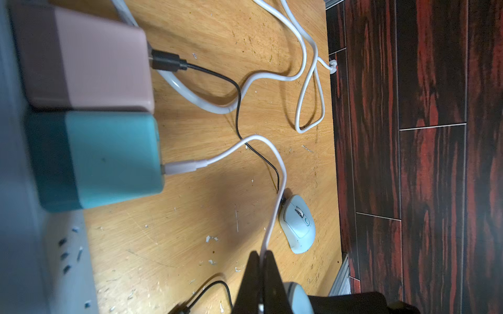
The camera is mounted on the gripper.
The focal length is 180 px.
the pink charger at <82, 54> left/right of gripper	left
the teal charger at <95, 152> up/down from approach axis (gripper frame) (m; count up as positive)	0.055
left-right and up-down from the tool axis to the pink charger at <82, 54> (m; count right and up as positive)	-0.076, 0.092
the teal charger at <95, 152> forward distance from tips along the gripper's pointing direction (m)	0.008
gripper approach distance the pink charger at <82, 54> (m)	0.026
